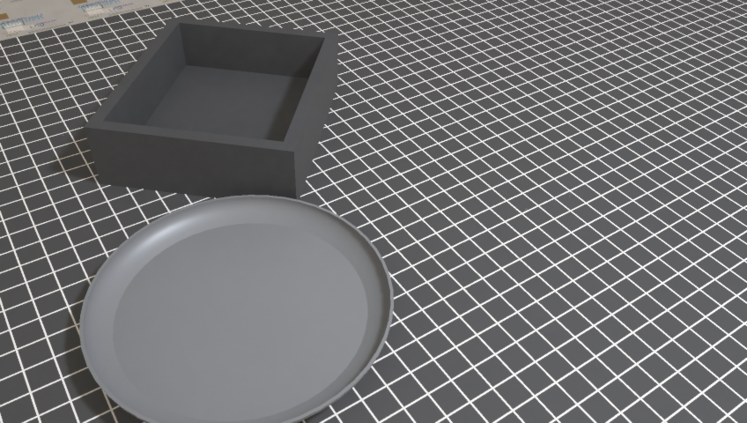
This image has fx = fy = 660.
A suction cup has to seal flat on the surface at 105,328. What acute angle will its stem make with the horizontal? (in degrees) 62
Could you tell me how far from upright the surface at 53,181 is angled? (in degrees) 90
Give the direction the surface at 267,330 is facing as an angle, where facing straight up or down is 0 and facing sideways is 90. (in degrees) 0
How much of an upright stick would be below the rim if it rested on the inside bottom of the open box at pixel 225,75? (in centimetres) 3.1
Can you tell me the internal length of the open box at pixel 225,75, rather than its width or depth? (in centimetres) 11.4
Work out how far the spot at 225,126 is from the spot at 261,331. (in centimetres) 15.5
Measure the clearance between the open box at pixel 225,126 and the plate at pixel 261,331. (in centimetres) 0.7
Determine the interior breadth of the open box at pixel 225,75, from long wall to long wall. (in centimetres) 9.6
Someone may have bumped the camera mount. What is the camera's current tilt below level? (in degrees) 42
